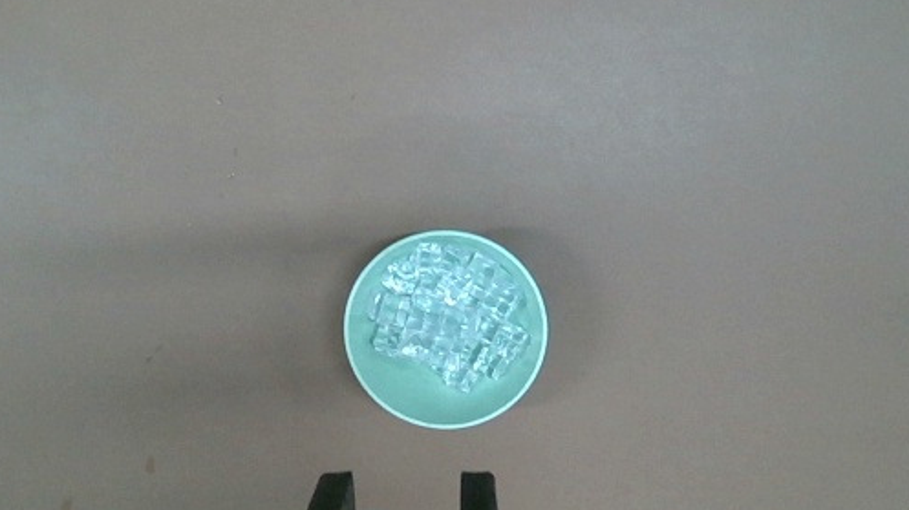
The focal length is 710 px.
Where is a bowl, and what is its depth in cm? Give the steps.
Pixel: (375, 361)
Endpoints: (344, 329), (547, 329)
Apparent size = 547 - 344 = 203 px
Physical size ≈ 13.7 cm
Distance from the camera = focal length · physical size / apparent size = 710 · 13.7 / 203 = 47.9 cm
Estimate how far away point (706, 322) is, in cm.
51.4
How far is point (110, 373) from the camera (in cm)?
53.4
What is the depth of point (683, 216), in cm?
50.4
